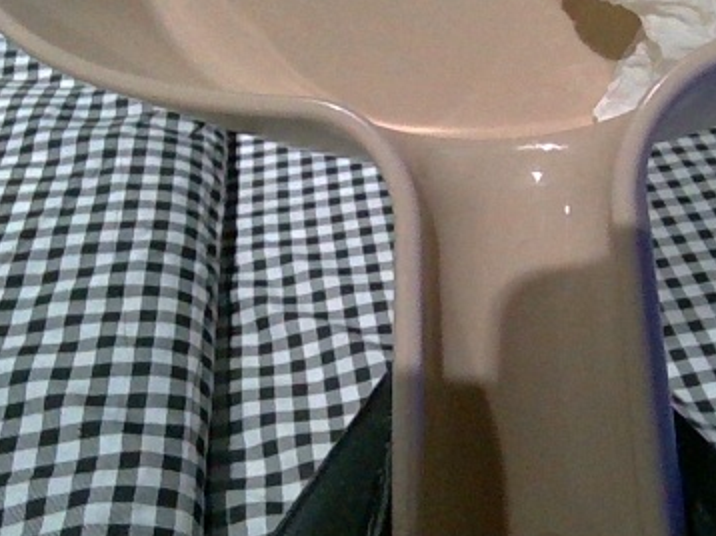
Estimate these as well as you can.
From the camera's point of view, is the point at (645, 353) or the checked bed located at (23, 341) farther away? checked bed located at (23, 341)
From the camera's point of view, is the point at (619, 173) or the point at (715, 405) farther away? point at (715, 405)
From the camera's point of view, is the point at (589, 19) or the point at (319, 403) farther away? point at (319, 403)
